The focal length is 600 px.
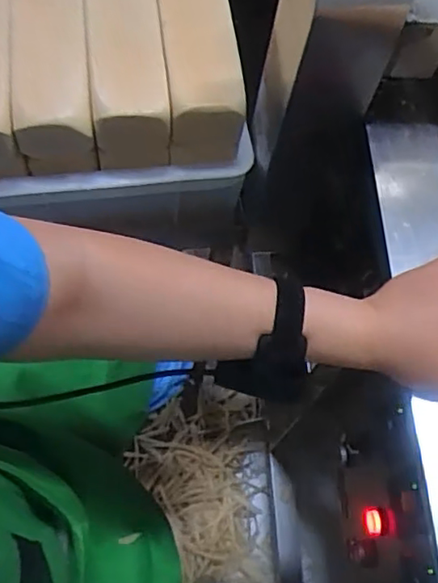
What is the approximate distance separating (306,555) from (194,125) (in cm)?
86.6

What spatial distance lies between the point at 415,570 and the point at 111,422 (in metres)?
0.32

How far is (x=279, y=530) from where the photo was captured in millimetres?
1038

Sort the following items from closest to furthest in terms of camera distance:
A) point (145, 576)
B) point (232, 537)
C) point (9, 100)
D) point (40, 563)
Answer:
point (40, 563)
point (9, 100)
point (145, 576)
point (232, 537)

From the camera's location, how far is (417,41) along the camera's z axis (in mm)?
479

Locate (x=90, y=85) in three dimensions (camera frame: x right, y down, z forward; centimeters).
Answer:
(-11.5, -18.4, 53.5)

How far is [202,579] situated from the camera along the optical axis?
3.501 ft

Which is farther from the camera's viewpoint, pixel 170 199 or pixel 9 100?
pixel 170 199

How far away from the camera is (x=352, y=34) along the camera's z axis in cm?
50.3

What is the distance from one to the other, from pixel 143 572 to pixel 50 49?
516 mm

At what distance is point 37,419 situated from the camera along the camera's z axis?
1.762ft

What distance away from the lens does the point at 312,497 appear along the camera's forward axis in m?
1.13

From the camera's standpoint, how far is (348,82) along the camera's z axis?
21.80 inches

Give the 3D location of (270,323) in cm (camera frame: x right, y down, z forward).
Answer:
(3.5, 2.2, 41.2)

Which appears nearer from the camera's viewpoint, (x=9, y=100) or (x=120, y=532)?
(x=9, y=100)

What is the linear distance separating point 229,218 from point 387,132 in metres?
0.24

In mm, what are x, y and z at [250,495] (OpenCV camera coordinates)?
(58, 381, 1128)

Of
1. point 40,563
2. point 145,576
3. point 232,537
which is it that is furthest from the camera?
point 232,537

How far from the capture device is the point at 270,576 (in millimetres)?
1092

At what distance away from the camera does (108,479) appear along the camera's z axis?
62.1 centimetres

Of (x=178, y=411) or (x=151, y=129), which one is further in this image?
(x=178, y=411)

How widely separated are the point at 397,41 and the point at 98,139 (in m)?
0.28

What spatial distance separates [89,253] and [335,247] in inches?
15.20
